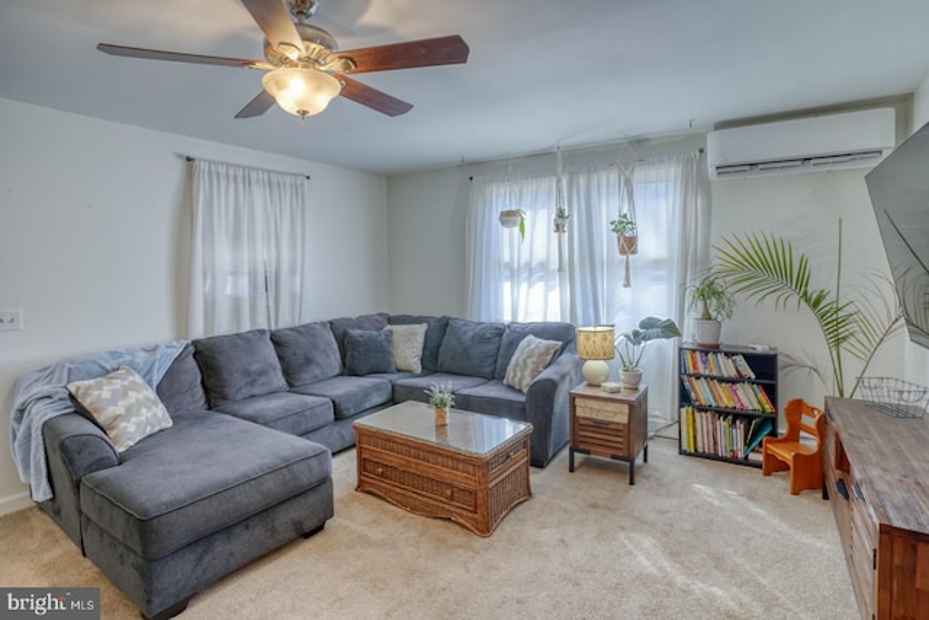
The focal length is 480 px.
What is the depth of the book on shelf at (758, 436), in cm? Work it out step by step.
Opposite edges: (772, 422), (742, 456)
Physical size ≈ 30.9 cm
Size in the image = √((772 − 742)² + (456 − 422)²) = 45 px
Depth = focal length × physical size ÷ size in the image = 480 × 30.9 ÷ 45 = 329.6 cm
